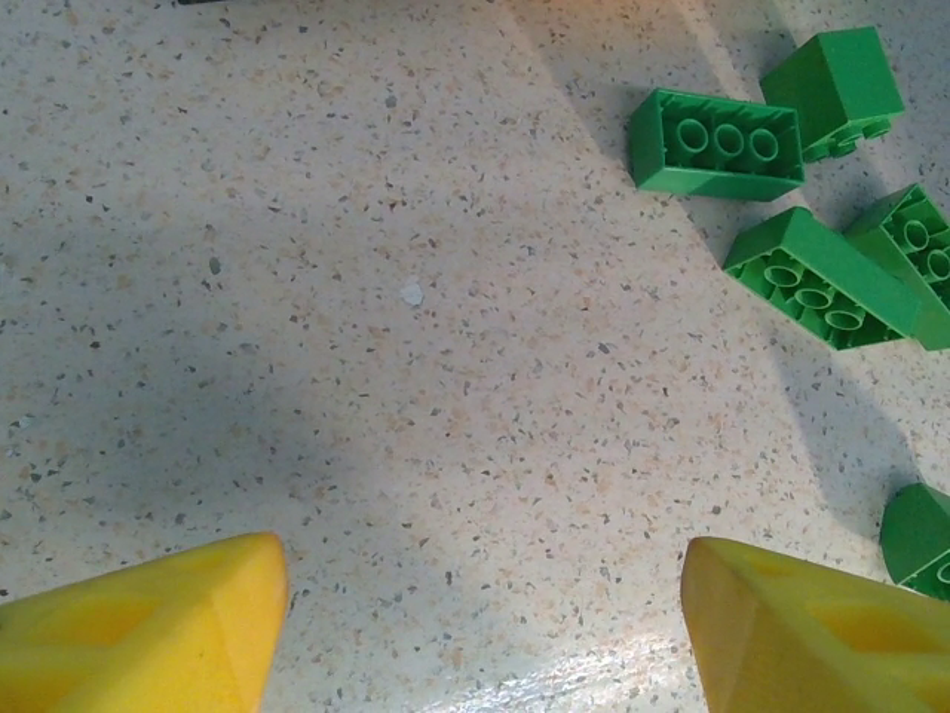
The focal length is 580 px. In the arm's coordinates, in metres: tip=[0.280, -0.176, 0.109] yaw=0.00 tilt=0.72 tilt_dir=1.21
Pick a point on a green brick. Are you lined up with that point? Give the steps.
Green brick: pixel (693, 144)
Spot straight below the gripper: (394, 518)
Gap right in the picture ~ 0.105 m
Gap up in the picture ~ 0.136 m
Picture right, in the arm's axes = (cos(yaw), sin(yaw)) = (cos(0.00), sin(0.00)) = (1.000, 0.000)
Picture up, in the arm's axes = (-sin(yaw), cos(yaw)) = (0.000, 1.000)
Move = gap right * picture right + gap up * picture up = 0.105 * (1.000, 0.000) + 0.136 * (0.000, 1.000) = (0.105, 0.136) m
Goal = tip + move = (0.280, -0.176) + (0.105, 0.136) = (0.385, -0.040) m
Distance to move = sqrt(0.105**2 + 0.136**2) = 0.172 m
Lined up (within 0.02 m)? 0.172 >= 0.02, so no
